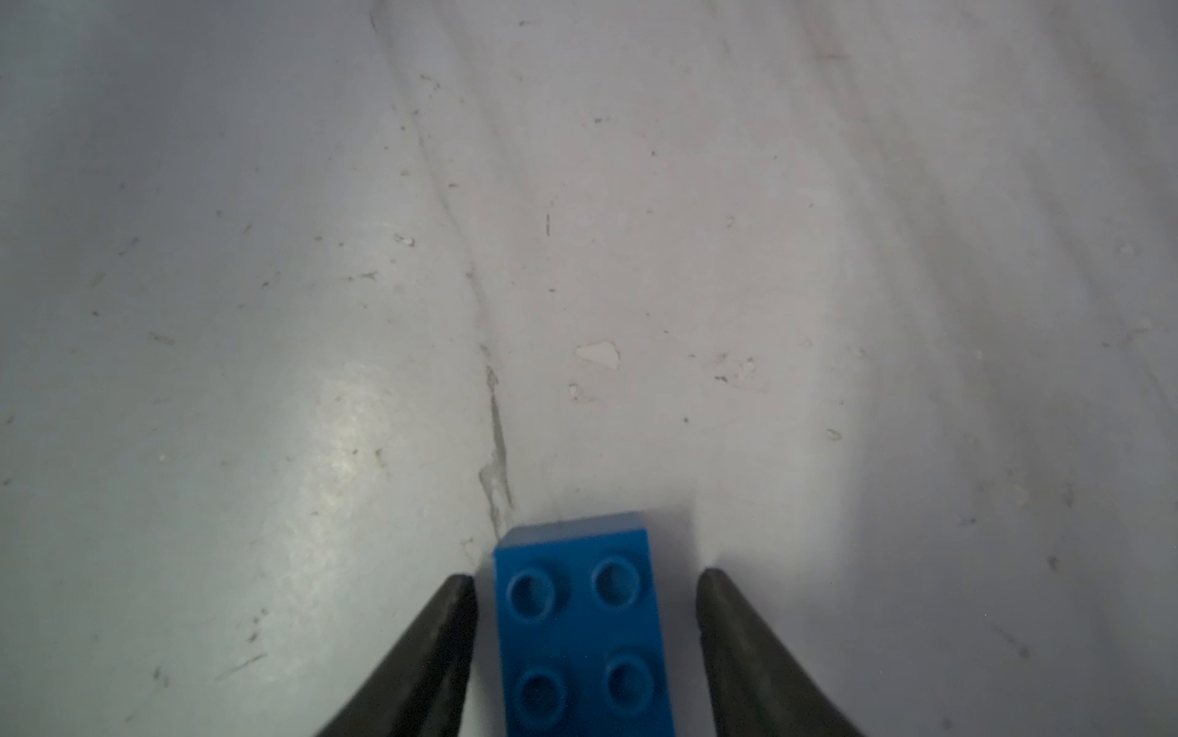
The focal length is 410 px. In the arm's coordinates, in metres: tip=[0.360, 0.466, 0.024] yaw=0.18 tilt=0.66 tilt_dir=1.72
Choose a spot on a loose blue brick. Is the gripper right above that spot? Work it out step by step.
Loose blue brick: at (583, 631)
Where the gripper would land: (584, 596)
Offset right in the picture ≈ 0.000 m
Offset up in the picture ≈ -0.002 m
Picture right, in the arm's axes = (cos(yaw), sin(yaw)) = (cos(0.18), sin(0.18)) = (0.984, 0.179)
Picture up, in the arm's axes = (-sin(yaw), cos(yaw)) = (-0.179, 0.984)
Move = offset right × picture right + offset up × picture up = 0.000 × (0.984, 0.179) + (-0.002) × (-0.179, 0.984) = (0.000, -0.002) m
New position = tip + move = (0.360, 0.466) + (0.000, -0.002) = (0.360, 0.464) m
Distance to move = √(0.000² + (-0.002)²) = 0.002 m
Lined up (within 0.02 m)? 0.002 < 0.02, so yes
